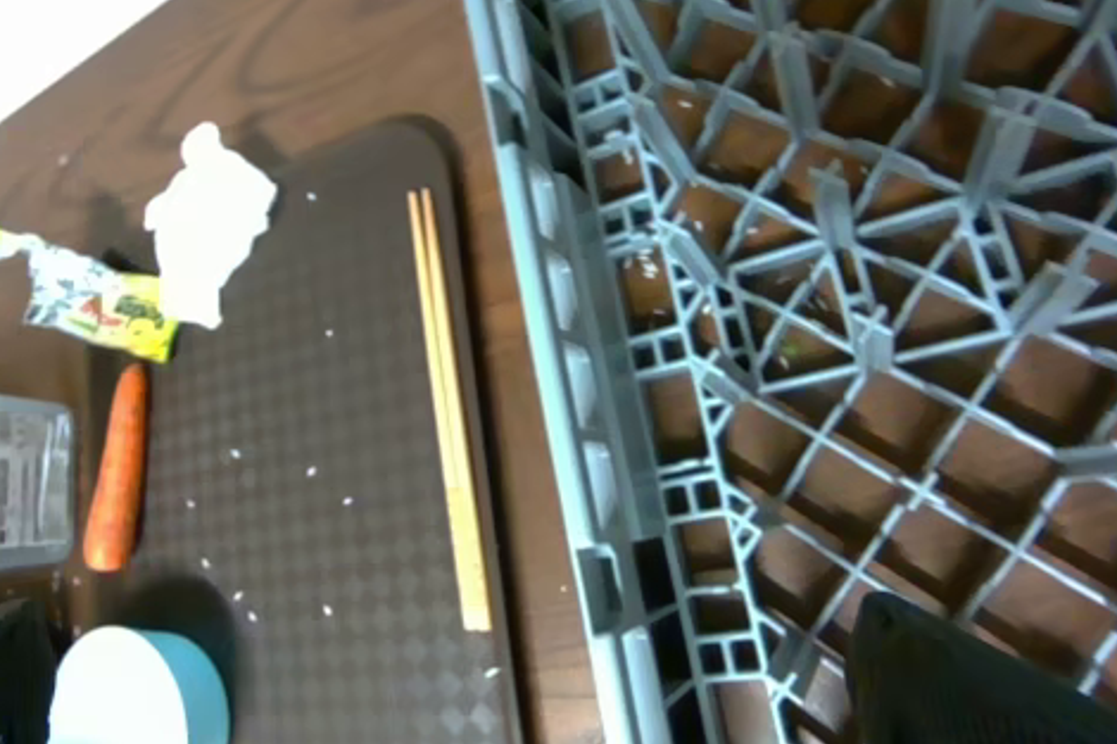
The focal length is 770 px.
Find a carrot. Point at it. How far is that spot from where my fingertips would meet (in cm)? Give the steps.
Where the fingertips would meet: at (454, 662), depth ≈ 9.5 cm
Carrot: at (122, 464), depth ≈ 50.4 cm
Forward = object depth - fingertip depth = 50.4 - 9.5 = 40.9 cm
Right of the fingertips ≈ -21.8 cm
Down from the fingertips ≈ 2.2 cm
Total distance = sqrt(forward^2 + right^2 + down^2) = sqrt(40.9^2 + (-21.8)^2 + 2.2^2) = 46.4 cm
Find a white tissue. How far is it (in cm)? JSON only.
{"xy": [207, 215], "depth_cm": 48.9}
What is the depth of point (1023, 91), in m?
0.291
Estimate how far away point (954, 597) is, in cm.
29.6
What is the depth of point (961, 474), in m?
0.297
